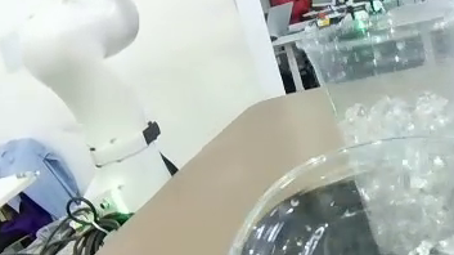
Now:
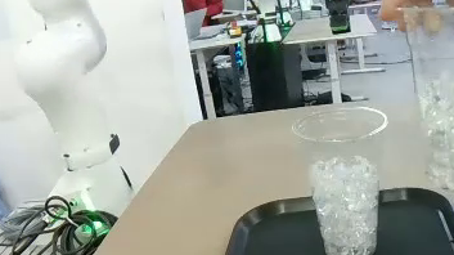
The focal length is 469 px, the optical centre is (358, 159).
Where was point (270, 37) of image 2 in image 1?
[360, 25]
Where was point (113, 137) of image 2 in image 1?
[151, 125]
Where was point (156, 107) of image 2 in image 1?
[235, 102]
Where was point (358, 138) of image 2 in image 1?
[419, 49]
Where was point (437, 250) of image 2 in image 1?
out of view
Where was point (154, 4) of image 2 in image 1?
out of view
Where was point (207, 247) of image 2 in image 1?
out of view
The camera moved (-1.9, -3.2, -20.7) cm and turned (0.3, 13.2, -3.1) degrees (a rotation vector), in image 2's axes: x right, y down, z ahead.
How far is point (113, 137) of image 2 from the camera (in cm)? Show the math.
In image 1: (151, 125)
Lens distortion: too large to triangulate
Estimated depth ≈ 84.1 cm
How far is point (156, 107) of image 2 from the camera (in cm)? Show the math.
In image 1: (235, 102)
Lens distortion: too large to triangulate
Estimated depth ≈ 186.4 cm
